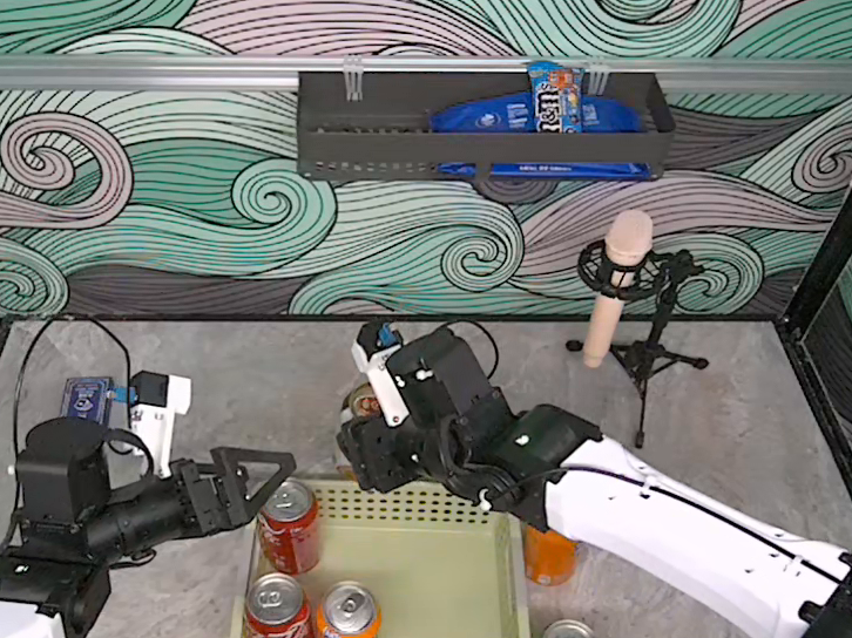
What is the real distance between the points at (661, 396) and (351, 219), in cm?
48.1
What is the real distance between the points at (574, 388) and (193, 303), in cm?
55.9
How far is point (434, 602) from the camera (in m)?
0.94
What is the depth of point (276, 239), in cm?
117.4
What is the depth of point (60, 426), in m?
0.65
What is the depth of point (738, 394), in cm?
115.6
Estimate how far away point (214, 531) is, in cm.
69.7
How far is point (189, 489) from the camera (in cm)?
69.1
